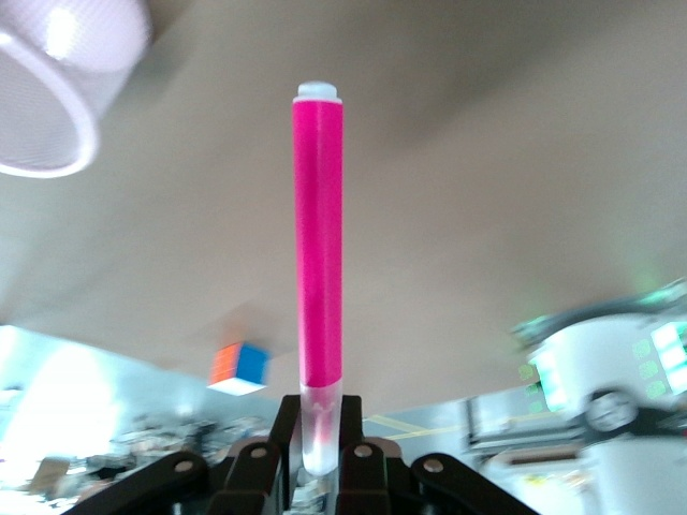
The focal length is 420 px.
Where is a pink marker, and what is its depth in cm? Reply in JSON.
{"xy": [319, 237], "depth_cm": 11.5}
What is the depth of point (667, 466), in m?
0.428
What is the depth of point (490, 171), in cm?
33.0
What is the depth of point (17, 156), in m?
0.224
